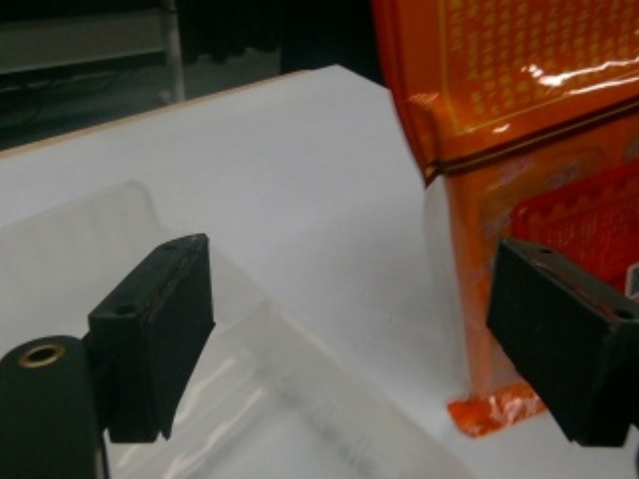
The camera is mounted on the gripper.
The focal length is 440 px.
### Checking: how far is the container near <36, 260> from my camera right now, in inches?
8.4 inches.

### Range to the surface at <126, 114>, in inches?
67.5 inches.

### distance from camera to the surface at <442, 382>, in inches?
10.8 inches.

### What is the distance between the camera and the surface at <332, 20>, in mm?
1251 millimetres.

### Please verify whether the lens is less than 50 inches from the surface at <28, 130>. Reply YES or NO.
NO.

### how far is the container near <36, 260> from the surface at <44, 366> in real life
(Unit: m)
0.184 metres.

